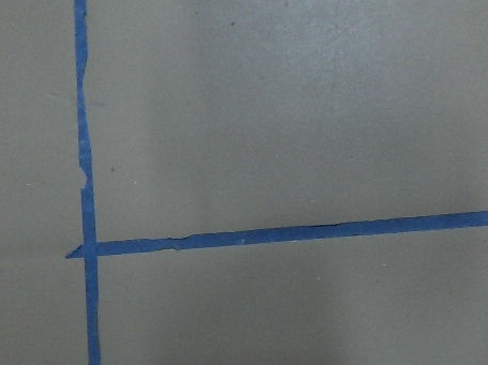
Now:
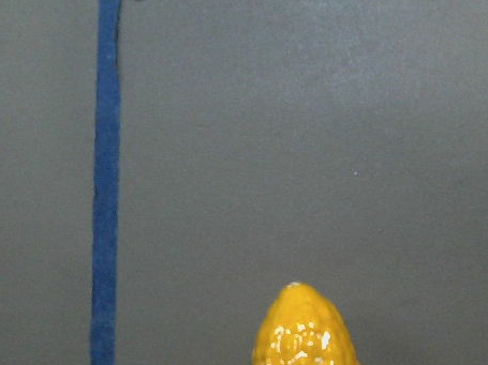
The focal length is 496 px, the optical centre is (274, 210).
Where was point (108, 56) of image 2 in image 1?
[92, 331]
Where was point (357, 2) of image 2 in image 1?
[221, 295]
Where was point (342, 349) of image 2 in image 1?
out of view
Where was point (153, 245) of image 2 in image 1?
out of view
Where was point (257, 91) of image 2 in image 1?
[172, 347]
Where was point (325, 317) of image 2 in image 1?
out of view
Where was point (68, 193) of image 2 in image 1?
out of view
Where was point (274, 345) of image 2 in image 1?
out of view
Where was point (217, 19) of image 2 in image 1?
[147, 309]
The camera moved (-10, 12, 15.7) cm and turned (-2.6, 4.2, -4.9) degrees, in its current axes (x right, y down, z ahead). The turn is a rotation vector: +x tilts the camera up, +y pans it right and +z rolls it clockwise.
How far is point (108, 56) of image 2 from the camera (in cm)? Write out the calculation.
In image 1: (92, 331)
Lens distortion: small
Without the rotation = (92, 331) rotated by (2.6, -4.2, 4.9) degrees = (42, 293)
Disparity in y = 293 - 56 = 237 px
Pixels from centre = 293 - 210 = 83 px
Depth = (focal length · move down - pixels from centre · move ahead) / disparity = (496 · 12 - 83 · 15.7) / 237 = (5952 - 1303.1) / 237 = 4648.9 / 237 = 19.6 cm
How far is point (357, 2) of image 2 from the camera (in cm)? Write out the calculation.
In image 1: (221, 295)
Lens distortion: small
Without the rotation = (221, 295) rotated by (2.6, -4.2, 4.9) degrees = (178, 266)
Disparity in y = 266 - 2 = 264 px
Pixels from centre = 266 - 210 = 56 px
Depth = (focal length · move down - pixels from centre · move ahead) / disparity = (496 · 12 - 56 · 15.7) / 264 = (5952 - 879.2) / 264 = 5072.8 / 264 = 19.2 cm
